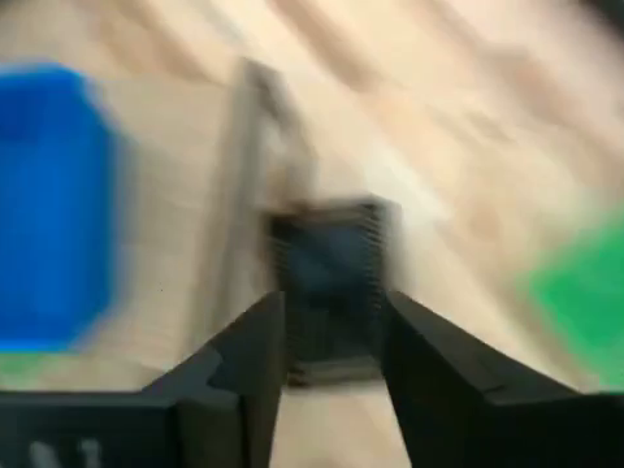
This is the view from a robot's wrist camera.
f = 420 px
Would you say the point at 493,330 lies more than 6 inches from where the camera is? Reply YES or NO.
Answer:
YES.
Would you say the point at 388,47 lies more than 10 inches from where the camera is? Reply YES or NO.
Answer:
YES.
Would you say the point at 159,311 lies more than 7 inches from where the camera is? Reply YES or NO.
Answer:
YES.
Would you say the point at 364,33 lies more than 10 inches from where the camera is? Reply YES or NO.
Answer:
YES.
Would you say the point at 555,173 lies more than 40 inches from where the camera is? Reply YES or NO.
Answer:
NO.
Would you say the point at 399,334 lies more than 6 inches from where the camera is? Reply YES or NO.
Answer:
NO.
